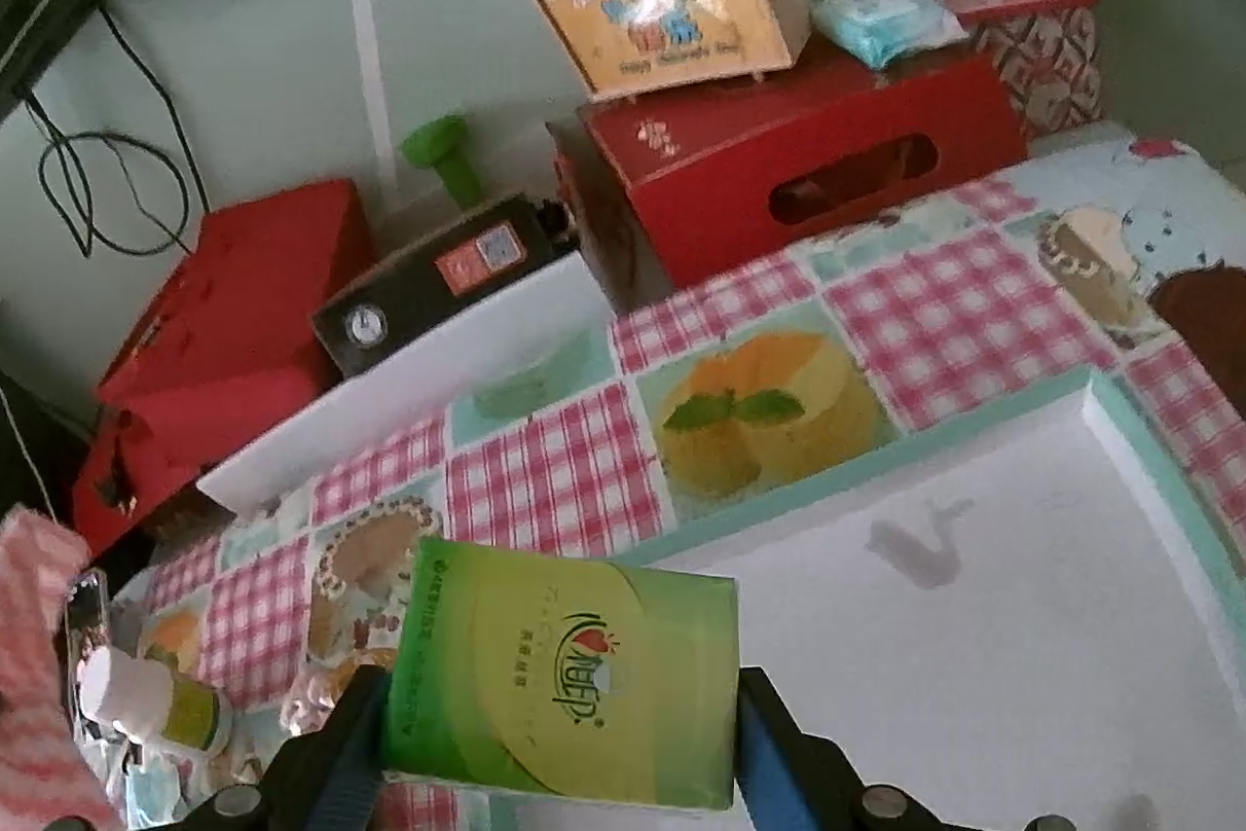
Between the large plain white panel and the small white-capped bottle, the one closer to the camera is the large plain white panel.
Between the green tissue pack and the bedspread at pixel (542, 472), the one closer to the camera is the green tissue pack.
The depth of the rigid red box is 37.5 cm.
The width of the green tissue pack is 6.0 cm.
